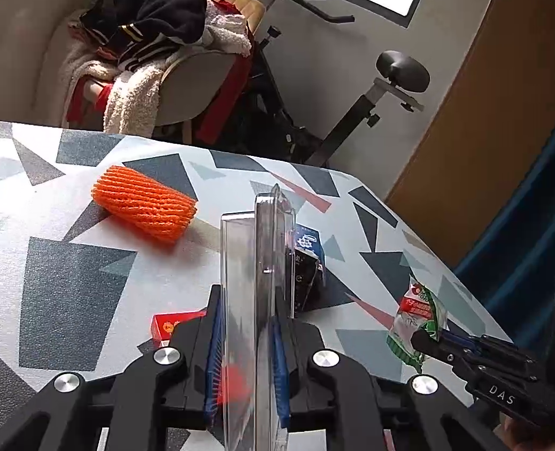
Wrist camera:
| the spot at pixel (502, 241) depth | 69.4 cm |
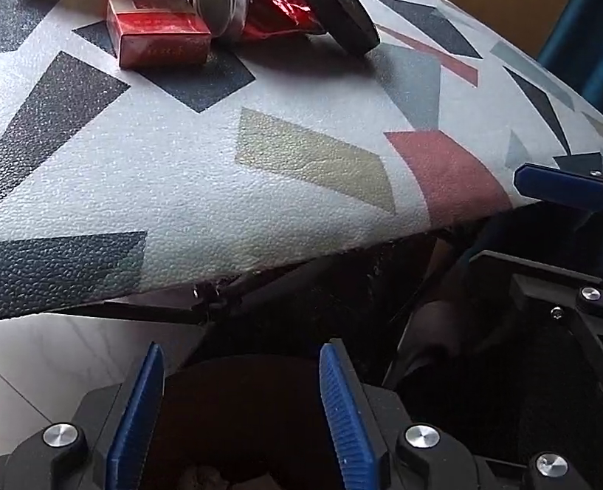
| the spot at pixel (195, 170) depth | 20.5 cm |
